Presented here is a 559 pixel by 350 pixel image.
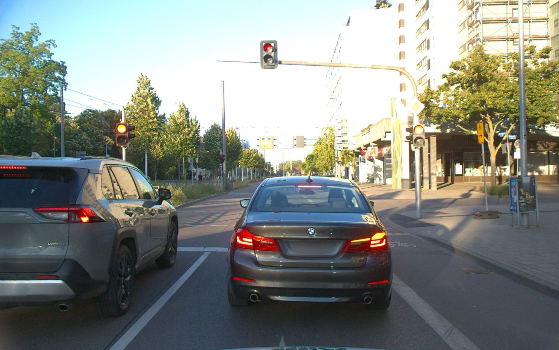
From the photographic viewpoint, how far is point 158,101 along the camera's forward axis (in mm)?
26542

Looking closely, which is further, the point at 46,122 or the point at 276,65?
the point at 46,122

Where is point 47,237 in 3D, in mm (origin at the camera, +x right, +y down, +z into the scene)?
(-2113, 558, 4202)

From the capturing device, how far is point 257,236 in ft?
15.0

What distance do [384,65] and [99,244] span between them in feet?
45.2

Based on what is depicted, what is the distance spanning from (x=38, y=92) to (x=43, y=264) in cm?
6837

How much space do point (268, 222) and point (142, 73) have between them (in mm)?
23661

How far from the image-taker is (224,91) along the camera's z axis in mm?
44894

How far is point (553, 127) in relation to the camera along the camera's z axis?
36.7 metres

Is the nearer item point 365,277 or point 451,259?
point 365,277

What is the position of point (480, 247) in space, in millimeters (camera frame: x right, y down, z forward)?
(3857, 1409, 9246)

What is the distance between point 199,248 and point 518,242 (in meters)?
6.47

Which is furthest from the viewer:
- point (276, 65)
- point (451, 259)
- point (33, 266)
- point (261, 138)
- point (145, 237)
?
point (261, 138)

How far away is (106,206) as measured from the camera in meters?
4.73

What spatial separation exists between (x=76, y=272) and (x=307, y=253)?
2126 millimetres

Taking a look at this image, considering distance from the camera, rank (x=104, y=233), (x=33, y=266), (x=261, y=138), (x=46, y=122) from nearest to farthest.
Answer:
(x=33, y=266) → (x=104, y=233) → (x=46, y=122) → (x=261, y=138)

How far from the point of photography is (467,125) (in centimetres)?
3650

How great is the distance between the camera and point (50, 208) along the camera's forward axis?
4.34 meters

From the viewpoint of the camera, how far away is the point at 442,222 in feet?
46.9

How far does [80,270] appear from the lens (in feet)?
14.0

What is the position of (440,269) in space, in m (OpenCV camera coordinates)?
(2.59, 1.52, 7.76)

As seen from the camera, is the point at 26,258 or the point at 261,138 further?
the point at 261,138

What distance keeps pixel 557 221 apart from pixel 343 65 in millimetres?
8162
